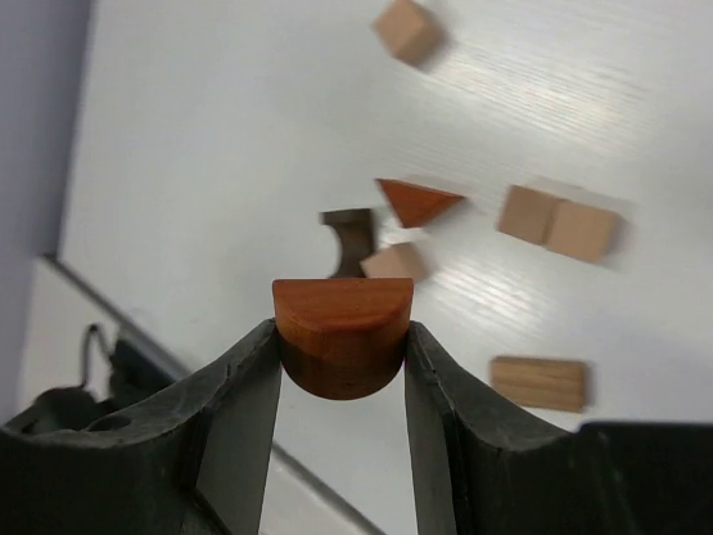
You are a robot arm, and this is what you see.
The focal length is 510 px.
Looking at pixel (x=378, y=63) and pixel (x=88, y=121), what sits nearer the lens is pixel (x=378, y=63).
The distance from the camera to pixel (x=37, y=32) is 57.4 cm.
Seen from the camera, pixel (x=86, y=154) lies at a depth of 60.0 cm.
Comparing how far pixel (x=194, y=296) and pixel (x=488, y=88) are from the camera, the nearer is pixel (x=488, y=88).
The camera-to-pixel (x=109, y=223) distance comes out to 59.1 cm.
